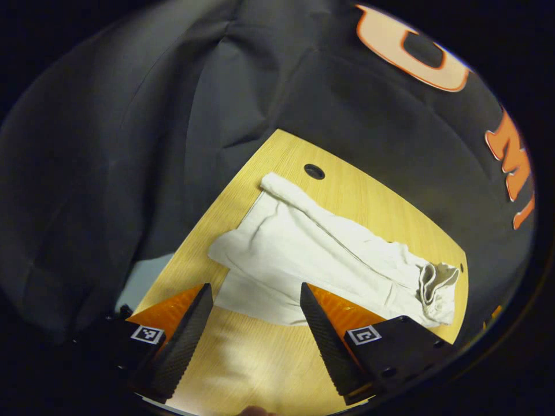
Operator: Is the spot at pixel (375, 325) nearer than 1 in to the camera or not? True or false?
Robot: false
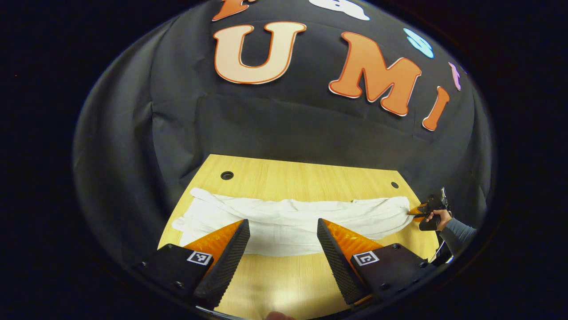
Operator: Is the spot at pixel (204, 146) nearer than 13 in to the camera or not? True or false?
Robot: false
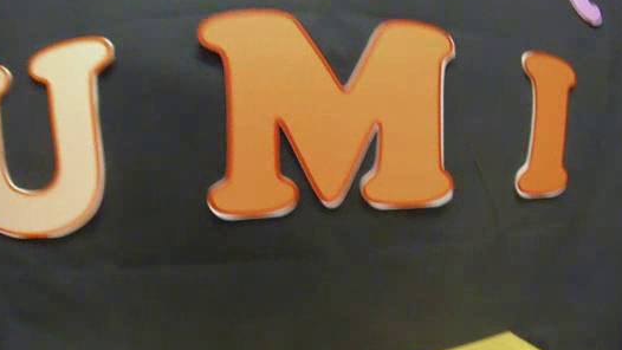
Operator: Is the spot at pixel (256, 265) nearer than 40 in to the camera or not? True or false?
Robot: true
